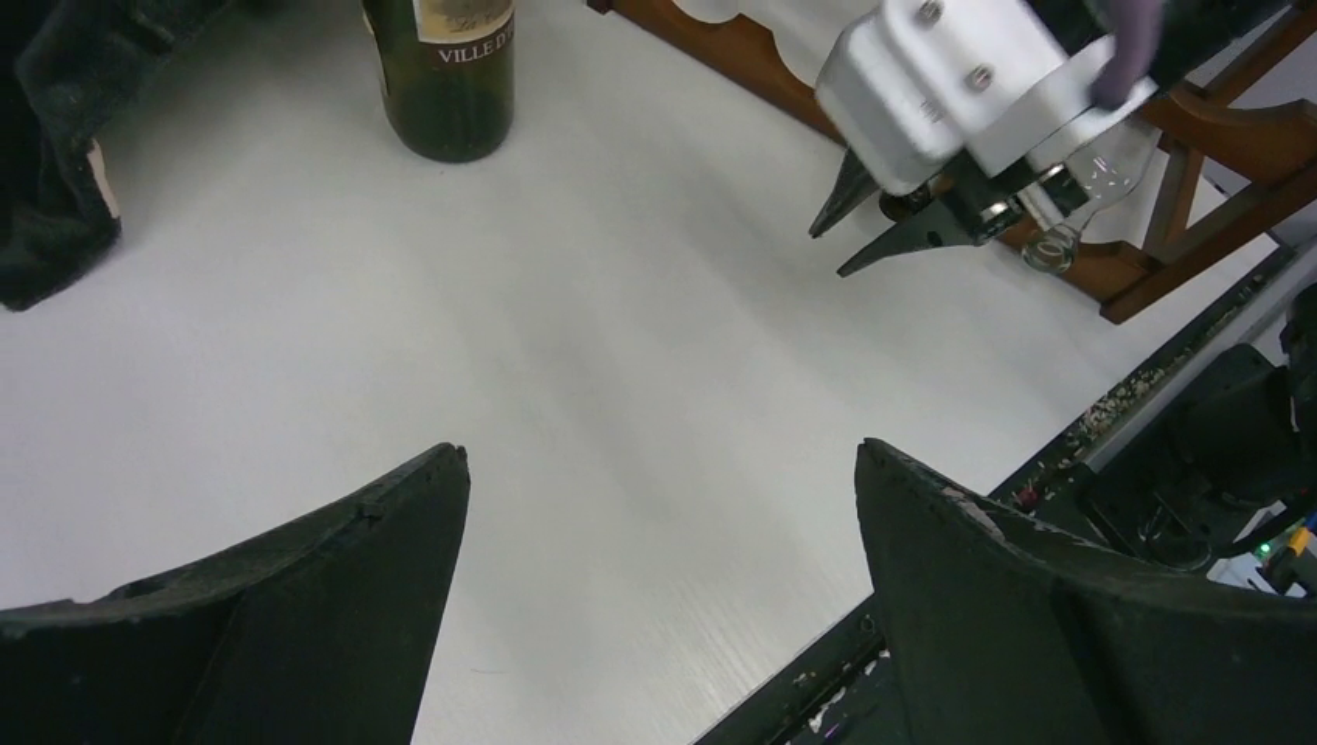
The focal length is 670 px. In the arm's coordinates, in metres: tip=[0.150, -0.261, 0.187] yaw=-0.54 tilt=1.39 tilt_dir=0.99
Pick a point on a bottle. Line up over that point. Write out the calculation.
Bottle: pixel (441, 38)
Where the gripper would land: (586, 603)
Gap right in the picture ≈ -0.090 m
Gap up in the picture ≈ 0.239 m
Picture right, in the arm's axes = (cos(yaw), sin(yaw)) = (cos(-0.54), sin(-0.54)) = (0.858, -0.514)
Picture up, in the arm's axes = (-sin(yaw), cos(yaw)) = (0.514, 0.858)
Move = gap right × picture right + gap up × picture up = -0.090 × (0.858, -0.514) + 0.239 × (0.514, 0.858) = (0.046, 0.251) m
Target = tip + move = (0.150, -0.261) + (0.046, 0.251) = (0.196, -0.010) m
Length of the move = √(0.046² + 0.251²) = 0.255 m
Already lined up (within 0.02 m)? 0.255 ≥ 0.02, so no
